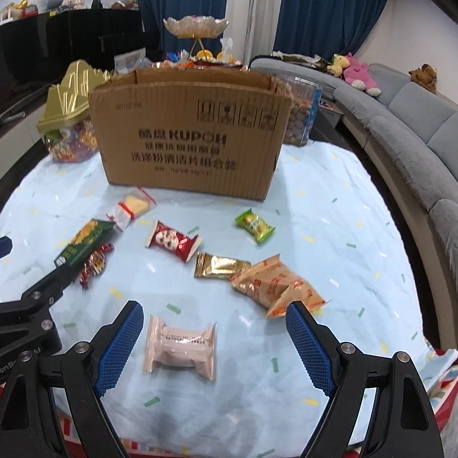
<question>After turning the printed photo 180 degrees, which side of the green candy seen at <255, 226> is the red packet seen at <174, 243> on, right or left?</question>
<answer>right</answer>
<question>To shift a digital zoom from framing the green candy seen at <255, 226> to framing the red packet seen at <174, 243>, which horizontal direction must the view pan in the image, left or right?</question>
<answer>left</answer>
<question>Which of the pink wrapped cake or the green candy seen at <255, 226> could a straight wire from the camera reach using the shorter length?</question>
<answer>the pink wrapped cake</answer>
